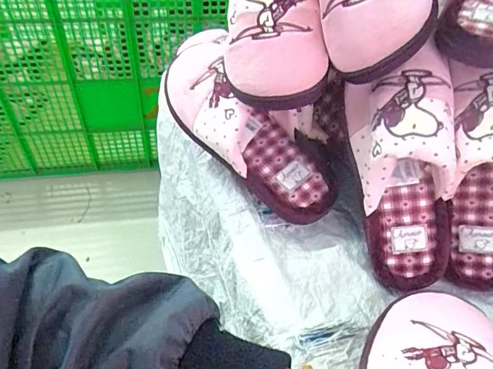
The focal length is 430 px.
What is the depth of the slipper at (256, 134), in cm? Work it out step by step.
Edge pixels: (175, 54), (336, 198)
Real size parallel to the image plane ≈ 23.2 cm
Apparent size = √((336 - 175)² + (198 - 54)²) = 216 px
Distance from the camera = focal length × real size / apparent size = 430 × 23.2 / 216 = 46.2 cm
